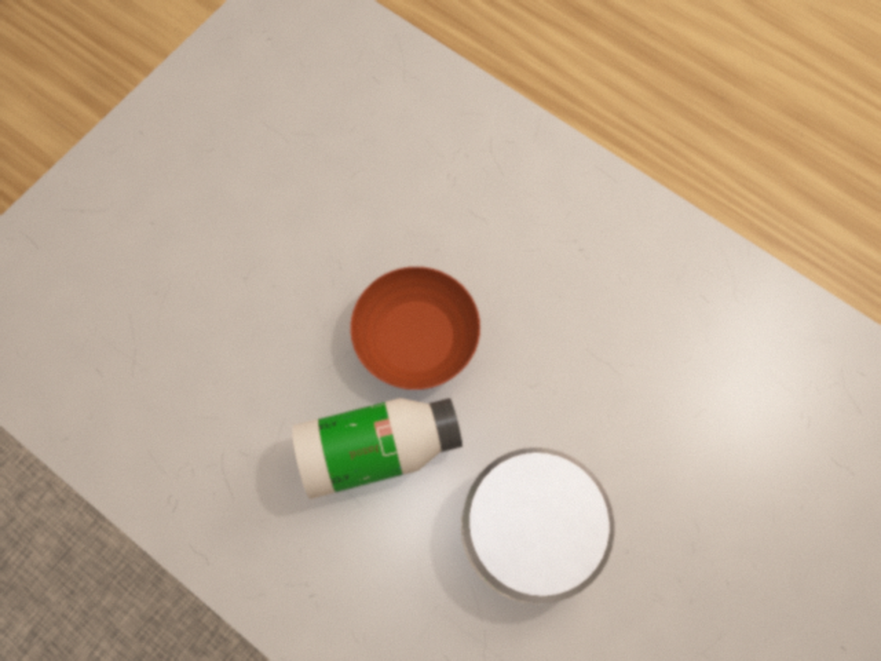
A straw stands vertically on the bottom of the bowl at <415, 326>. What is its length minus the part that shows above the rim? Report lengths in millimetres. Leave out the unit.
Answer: 19
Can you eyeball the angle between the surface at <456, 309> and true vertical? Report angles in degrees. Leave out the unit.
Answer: 48
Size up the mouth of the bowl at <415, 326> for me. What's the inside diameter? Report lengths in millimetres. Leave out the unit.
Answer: 78
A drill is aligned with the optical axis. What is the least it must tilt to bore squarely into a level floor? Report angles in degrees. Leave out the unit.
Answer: 19
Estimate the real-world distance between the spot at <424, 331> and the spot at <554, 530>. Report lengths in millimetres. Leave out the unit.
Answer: 150
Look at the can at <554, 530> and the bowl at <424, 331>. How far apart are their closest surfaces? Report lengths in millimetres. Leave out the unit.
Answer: 55
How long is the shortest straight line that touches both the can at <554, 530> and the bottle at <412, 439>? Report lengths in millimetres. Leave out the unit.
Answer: 18
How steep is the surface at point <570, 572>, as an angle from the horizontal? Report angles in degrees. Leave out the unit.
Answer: 0
